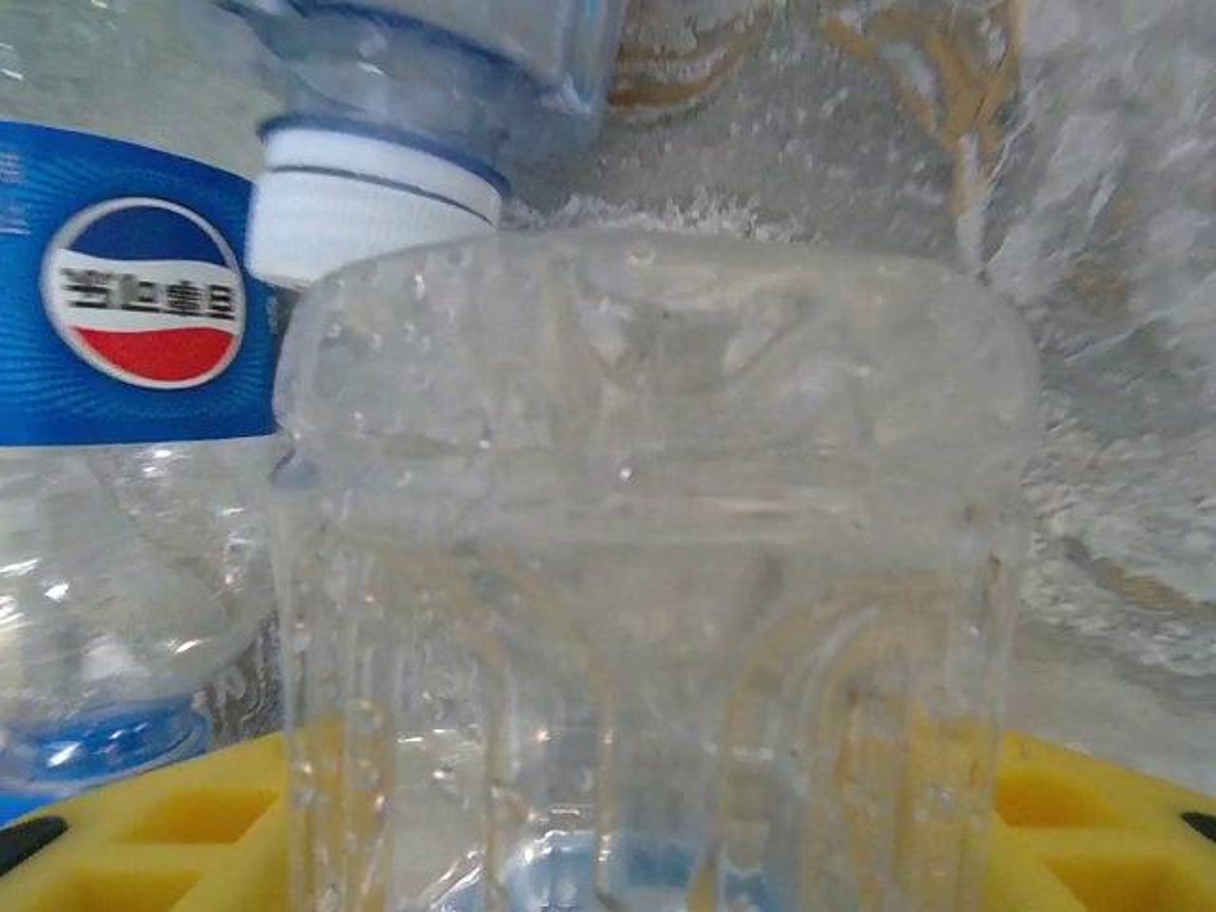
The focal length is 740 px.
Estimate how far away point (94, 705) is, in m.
0.110
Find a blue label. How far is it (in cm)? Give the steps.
Pixel: (137, 341)
Opposite edges: (136, 147), (136, 441)
Size in pixels = 441 − 147 = 294 px
Physical size ≈ 4.1 cm
Distance from the camera = focal length × physical size / size in pixels = 740 × 4.1 / 294 = 10.3 cm
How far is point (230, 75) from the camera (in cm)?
14.8
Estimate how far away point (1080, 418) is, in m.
0.097
